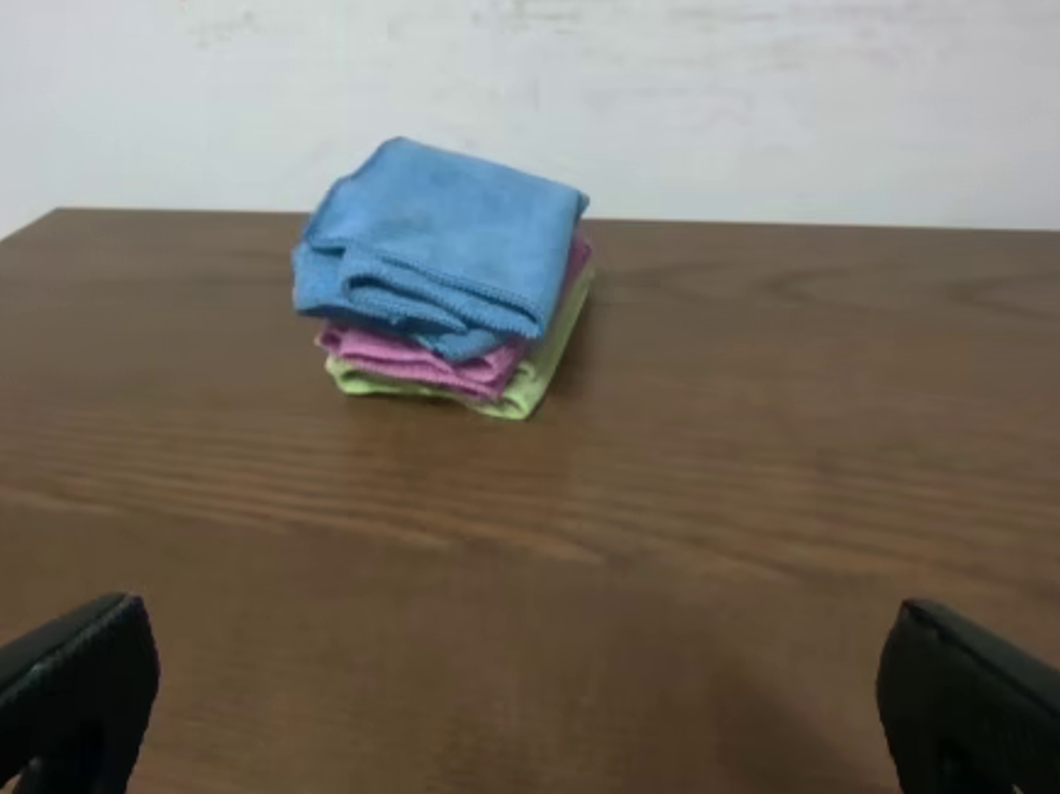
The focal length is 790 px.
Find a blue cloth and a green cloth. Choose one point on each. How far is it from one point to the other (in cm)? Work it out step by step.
Blue cloth: pixel (432, 254), depth ≈ 37.7 cm
Green cloth: pixel (517, 403), depth ≈ 40.1 cm
Gap across the image ≈ 8.3 cm
Depth gap = 40.1 - 37.7 = 2.4 cm
Total distance = √(gap across the image² + depth gap²) = √(8.3² + 2.4²) = 8.6 cm
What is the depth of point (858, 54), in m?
0.562
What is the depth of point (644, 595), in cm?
30.6
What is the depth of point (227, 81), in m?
0.673
